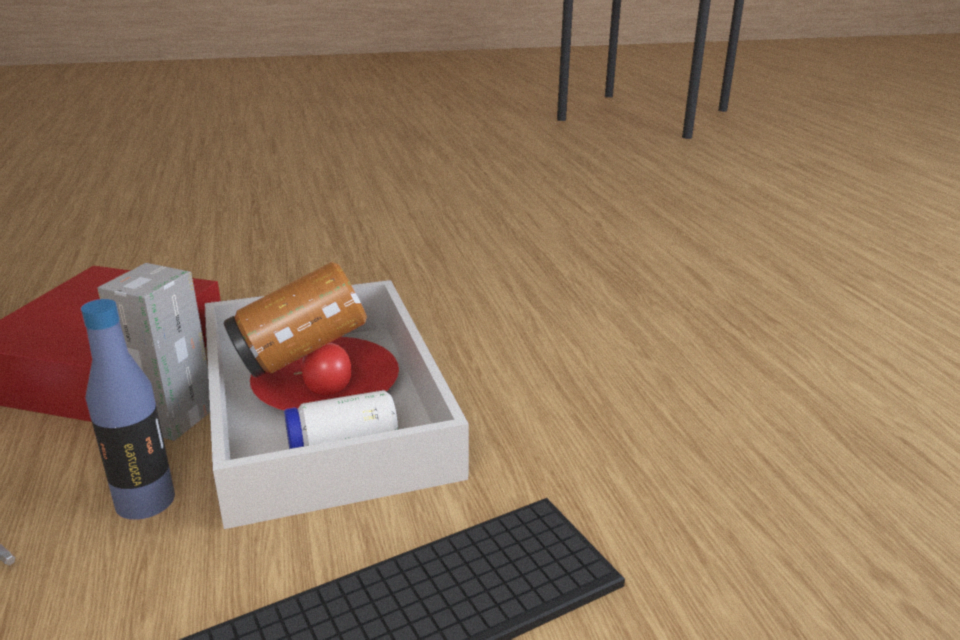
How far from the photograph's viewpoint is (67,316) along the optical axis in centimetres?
103.5

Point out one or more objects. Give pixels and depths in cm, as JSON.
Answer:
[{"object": "box", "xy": [164, 341], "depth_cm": 88.6}, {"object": "bottle", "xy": [125, 419], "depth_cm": 76.0}]

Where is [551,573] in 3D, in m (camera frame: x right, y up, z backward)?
(0.066, -0.234, -0.731)

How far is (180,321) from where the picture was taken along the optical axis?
90.5cm

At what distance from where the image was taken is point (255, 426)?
3.137 ft

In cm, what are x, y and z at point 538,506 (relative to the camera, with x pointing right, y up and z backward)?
(6.0, -19.2, -81.3)

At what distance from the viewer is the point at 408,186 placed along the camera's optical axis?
1784 mm

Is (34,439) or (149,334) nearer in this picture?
(149,334)

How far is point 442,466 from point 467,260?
0.619 meters

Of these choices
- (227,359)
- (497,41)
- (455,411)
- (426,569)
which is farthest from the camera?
(497,41)

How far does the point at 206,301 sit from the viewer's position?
1.115 meters

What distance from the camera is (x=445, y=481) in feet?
2.845

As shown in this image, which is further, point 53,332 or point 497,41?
point 497,41

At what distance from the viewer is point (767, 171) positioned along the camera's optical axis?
1.912 meters

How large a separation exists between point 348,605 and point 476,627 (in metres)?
0.116

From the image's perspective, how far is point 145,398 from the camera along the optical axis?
0.771 meters

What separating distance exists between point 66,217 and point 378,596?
123.8 cm

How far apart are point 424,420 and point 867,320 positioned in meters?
0.725
